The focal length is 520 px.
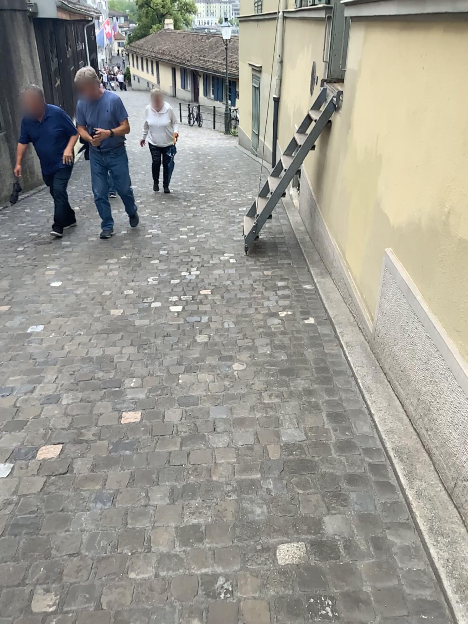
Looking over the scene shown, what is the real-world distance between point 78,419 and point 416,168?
1926mm

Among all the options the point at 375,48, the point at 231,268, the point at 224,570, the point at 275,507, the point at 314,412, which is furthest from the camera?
the point at 231,268

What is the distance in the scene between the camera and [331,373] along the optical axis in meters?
2.82

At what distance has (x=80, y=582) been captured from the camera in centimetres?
160

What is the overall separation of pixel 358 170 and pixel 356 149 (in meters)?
0.19

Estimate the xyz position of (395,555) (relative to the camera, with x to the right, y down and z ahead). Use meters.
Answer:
(0.52, 0.81, 1.66)

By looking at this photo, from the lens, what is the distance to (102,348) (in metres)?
3.15

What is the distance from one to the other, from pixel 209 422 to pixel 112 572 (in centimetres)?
87

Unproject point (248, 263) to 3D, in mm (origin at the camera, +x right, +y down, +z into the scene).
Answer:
(141, -379, 4672)

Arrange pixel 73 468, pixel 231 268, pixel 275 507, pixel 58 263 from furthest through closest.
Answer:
pixel 58 263
pixel 231 268
pixel 73 468
pixel 275 507

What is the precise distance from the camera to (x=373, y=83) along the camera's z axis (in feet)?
10.2

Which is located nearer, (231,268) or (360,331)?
(360,331)

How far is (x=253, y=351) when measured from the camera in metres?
3.08

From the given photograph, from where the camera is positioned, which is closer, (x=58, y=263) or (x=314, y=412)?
(x=314, y=412)

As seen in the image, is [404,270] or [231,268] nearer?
[404,270]

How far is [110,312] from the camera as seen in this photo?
371cm

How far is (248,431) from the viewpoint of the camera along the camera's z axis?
91.7 inches

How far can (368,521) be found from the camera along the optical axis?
1808mm

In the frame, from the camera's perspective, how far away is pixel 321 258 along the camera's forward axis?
455 cm

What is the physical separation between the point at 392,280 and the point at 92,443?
5.23 ft

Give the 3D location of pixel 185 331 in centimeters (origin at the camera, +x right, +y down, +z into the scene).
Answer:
(-31, 17, 335)

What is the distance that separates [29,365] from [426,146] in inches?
93.2

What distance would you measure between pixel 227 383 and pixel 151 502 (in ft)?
2.98
